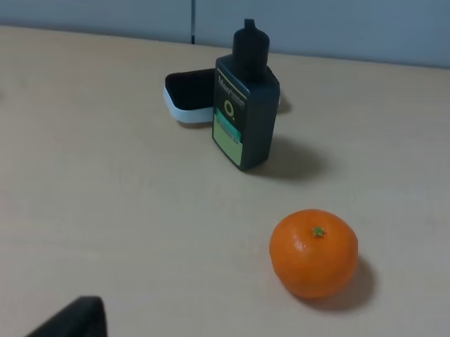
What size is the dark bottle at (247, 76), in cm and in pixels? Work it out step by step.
True size ≈ 14.7 cm
Endpoints: (243, 170), (250, 19)
Size in the image = √((250 - 243)² + (170 - 19)²) = 151 px
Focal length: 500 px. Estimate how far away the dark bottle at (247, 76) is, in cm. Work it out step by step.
Depth = focal length · true size / size in the image = 500 · 14.7 / 151 = 48.7 cm
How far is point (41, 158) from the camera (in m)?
0.496
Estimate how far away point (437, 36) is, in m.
0.657
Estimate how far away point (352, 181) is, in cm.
53.6
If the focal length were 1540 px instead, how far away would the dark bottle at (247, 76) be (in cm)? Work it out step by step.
Depth = focal length · true size / size in the image = 1540 · 14.7 / 151 = 149.9 cm
